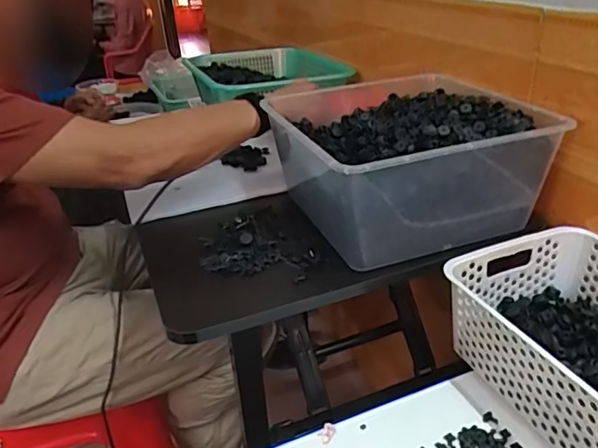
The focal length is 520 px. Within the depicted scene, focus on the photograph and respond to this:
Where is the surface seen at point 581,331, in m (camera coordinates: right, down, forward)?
(0.318, 0.121, 0.593)

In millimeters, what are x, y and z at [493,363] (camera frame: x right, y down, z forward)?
(205, 147, 553)

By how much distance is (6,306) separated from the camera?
2.422ft

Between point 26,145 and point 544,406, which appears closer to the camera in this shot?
point 544,406

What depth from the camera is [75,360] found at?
29.43 inches

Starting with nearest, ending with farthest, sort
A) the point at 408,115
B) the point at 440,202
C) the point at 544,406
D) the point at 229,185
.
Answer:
the point at 544,406 → the point at 440,202 → the point at 408,115 → the point at 229,185

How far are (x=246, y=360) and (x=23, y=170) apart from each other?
17.94 inches

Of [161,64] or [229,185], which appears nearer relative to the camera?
[229,185]

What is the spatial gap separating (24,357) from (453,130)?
2.145ft

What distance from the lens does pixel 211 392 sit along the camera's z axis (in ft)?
2.836

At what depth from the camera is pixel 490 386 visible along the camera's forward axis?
567mm

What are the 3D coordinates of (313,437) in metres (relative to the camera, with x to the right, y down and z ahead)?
(0.015, 0.218, 0.535)

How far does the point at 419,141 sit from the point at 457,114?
65 millimetres

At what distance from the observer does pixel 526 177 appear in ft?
2.039

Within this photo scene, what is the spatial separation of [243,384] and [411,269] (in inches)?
17.96

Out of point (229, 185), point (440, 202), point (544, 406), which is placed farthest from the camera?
point (229, 185)

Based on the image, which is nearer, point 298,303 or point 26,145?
point 298,303

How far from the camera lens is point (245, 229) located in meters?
0.700

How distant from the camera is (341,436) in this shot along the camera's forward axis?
21.06 inches

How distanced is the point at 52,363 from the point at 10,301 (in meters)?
0.105

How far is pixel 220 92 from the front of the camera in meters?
1.002

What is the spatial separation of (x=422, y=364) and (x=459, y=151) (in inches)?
13.88

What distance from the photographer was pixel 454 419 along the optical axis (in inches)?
21.22
